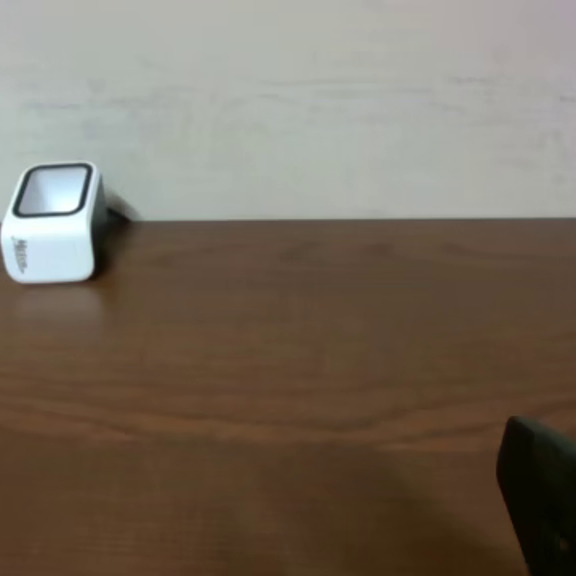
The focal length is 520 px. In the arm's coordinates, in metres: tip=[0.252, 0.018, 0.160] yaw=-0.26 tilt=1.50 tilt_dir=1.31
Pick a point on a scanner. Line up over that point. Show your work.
Scanner: at (53, 224)
Going straight down, the gripper lands: below the image
Gap right in the image ≈ -0.164 m
Gap up in the image ≈ 0.380 m
Image right, in the arm's axes = (cos(yaw), sin(yaw)) = (cos(-0.26), sin(-0.26)) = (0.966, -0.257)
Image up, in the arm's axes = (-sin(yaw), cos(yaw)) = (0.257, 0.966)
Move = gap right * image right + gap up * image up = -0.164 * (0.966, -0.257) + 0.380 * (0.257, 0.966) = (-0.061, 0.409) m
Target = tip + move = (0.252, 0.018) + (-0.061, 0.409) = (0.191, 0.427) m
Length of the move = sqrt((-0.061)^2 + 0.409^2) = 0.414 m
Lined up to begin with (within 0.02 m)? 0.414 >= 0.02, so no
